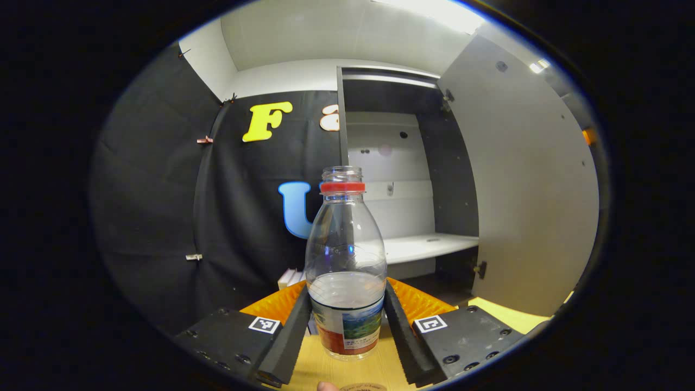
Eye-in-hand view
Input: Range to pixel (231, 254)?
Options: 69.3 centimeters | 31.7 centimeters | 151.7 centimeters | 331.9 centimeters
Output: 69.3 centimeters
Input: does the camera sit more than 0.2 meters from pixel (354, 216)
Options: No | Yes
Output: No
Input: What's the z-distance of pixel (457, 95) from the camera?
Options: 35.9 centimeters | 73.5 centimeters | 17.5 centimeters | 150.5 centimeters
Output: 35.9 centimeters
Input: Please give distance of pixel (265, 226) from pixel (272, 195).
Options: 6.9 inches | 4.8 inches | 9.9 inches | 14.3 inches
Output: 6.9 inches
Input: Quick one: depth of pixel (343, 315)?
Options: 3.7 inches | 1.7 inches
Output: 3.7 inches
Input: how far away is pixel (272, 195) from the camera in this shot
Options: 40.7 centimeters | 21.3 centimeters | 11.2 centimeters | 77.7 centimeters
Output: 77.7 centimeters
